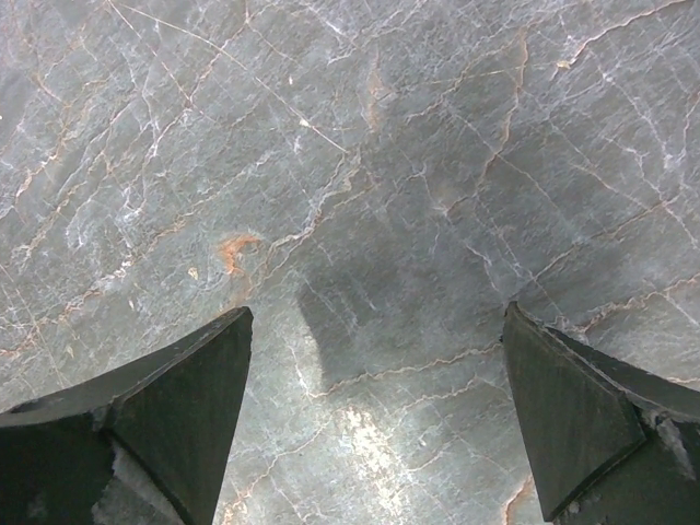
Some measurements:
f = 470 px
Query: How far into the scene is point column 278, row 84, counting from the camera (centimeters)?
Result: Close to 17.6 cm.
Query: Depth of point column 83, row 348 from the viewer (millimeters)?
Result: It's 210 mm away.
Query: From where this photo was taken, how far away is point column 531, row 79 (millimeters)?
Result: About 146 mm.
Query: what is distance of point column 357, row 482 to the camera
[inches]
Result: Estimated at 6.6 in.
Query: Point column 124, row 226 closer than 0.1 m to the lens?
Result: No.
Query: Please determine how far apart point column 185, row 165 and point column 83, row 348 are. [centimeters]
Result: approx 9.2 cm
